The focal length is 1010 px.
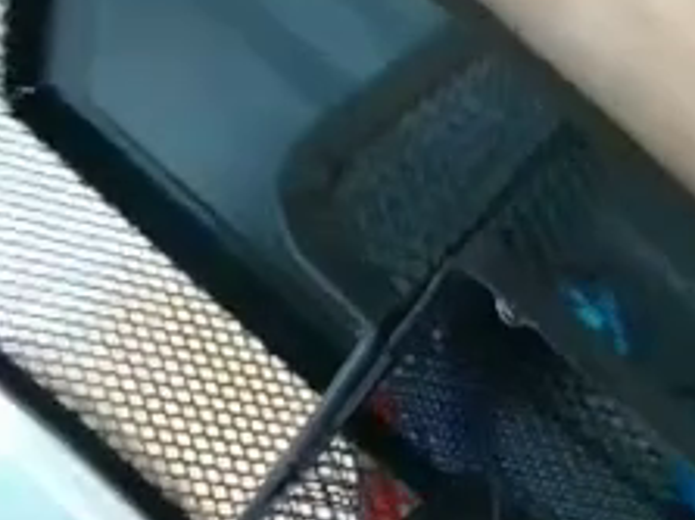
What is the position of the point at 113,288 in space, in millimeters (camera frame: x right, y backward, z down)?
(-47, -219, 6)

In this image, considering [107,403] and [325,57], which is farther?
[107,403]

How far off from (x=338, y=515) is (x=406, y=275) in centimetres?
5.8

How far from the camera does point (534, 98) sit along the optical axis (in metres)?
0.139

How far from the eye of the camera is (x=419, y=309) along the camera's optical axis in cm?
11.9

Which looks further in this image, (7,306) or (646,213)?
(7,306)

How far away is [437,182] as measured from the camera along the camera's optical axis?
127 millimetres

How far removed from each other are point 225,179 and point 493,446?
0.077 m

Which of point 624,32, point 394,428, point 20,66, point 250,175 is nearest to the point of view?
point 624,32

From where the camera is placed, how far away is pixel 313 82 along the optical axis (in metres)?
0.174

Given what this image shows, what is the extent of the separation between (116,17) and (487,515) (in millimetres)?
138

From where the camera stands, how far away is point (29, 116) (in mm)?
230

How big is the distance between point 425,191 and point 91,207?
11.8 centimetres

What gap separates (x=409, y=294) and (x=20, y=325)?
115mm

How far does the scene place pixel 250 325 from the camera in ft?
0.732

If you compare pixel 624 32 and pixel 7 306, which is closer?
pixel 624 32

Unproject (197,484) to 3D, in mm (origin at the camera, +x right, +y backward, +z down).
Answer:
(-29, -205, 45)

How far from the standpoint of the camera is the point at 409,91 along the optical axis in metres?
0.132

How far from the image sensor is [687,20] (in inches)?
4.87

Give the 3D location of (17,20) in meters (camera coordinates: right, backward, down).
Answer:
(-0.062, -0.210, -0.046)

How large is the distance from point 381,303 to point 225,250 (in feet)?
0.361

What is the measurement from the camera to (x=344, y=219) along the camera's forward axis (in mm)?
118

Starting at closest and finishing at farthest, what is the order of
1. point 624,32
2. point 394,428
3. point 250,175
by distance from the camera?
point 624,32 < point 394,428 < point 250,175
